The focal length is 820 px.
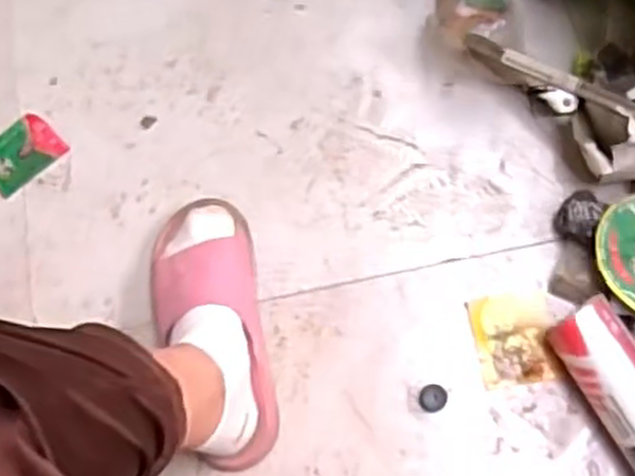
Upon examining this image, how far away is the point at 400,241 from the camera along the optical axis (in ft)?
2.714

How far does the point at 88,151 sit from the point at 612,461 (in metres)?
0.604

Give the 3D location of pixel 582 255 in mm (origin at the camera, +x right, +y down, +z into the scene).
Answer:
(259, 17, 780)

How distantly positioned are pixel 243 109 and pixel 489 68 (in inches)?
10.45

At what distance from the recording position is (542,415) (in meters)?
0.771

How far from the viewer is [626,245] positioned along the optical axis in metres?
0.762

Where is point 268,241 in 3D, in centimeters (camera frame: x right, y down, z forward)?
(-4.6, 0.2, 83.2)

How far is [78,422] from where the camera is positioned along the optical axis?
486 millimetres

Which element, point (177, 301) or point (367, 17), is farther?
point (367, 17)

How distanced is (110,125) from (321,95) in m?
0.222

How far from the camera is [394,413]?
2.577 feet

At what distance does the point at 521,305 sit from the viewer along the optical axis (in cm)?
79.5

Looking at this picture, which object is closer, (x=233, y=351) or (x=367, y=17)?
(x=233, y=351)

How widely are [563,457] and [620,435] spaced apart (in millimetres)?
65

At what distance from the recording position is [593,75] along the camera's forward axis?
2.642 feet

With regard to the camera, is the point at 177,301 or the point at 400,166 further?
the point at 400,166

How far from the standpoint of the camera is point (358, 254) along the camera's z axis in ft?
2.709

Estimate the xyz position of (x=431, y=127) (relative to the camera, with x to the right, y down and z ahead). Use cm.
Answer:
(12.1, -11.7, 85.3)

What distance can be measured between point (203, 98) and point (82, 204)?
0.538ft

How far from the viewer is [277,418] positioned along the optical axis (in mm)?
786

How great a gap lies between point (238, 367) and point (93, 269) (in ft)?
0.646
